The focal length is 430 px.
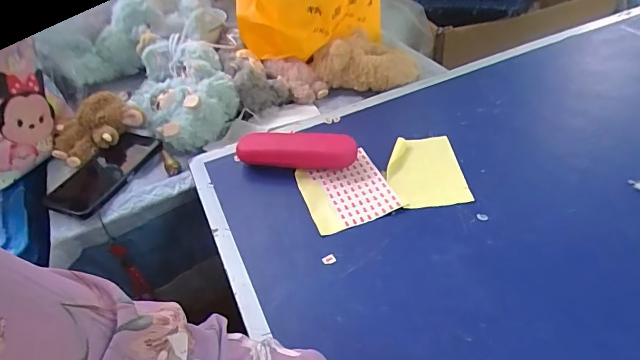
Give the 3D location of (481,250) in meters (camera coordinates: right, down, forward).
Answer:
(0.165, 0.072, 0.440)

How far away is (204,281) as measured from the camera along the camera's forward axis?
2.083ft

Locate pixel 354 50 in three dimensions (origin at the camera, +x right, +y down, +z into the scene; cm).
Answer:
(5.4, -20.3, 67.5)

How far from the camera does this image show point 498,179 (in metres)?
0.51

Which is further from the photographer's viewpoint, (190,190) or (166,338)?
(190,190)

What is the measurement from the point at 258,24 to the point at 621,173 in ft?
1.70

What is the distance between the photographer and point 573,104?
595mm

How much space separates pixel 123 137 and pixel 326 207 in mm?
353

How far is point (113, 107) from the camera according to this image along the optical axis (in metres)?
0.63

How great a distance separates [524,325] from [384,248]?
14.3cm

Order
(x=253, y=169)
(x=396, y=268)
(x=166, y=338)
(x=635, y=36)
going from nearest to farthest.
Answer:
(x=166, y=338) → (x=396, y=268) → (x=253, y=169) → (x=635, y=36)

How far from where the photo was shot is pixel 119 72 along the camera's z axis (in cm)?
77.7

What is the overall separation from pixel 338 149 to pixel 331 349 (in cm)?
23.8

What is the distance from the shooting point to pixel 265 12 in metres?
0.71

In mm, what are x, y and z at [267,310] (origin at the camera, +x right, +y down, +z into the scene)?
(-49, 123, 406)

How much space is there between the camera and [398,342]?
0.37 meters

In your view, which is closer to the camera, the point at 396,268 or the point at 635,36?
the point at 396,268

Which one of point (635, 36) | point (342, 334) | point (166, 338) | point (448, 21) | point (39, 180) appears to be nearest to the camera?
point (166, 338)

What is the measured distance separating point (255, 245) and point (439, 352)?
0.21 metres

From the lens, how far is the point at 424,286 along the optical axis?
1.352 ft

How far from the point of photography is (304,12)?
65.8 centimetres

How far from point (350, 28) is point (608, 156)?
425mm

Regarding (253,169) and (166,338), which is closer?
(166,338)
